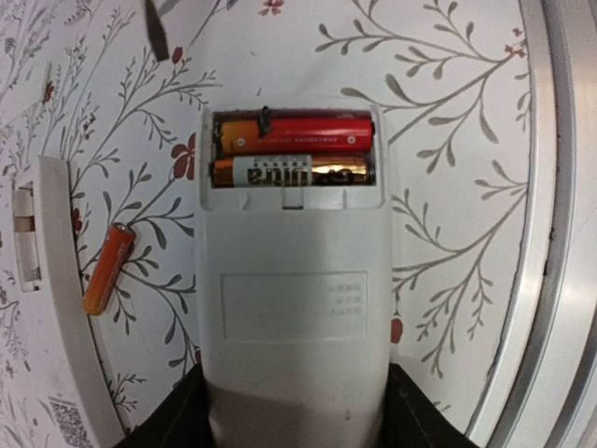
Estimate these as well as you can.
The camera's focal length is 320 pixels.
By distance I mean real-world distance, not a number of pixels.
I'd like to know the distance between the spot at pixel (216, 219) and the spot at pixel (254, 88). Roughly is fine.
6 cm
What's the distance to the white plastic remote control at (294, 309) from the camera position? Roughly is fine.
8 cm
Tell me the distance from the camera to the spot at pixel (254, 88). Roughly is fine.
11 cm
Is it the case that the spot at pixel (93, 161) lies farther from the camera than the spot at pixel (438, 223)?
yes
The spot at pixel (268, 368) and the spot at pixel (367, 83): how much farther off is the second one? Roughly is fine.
2 cm
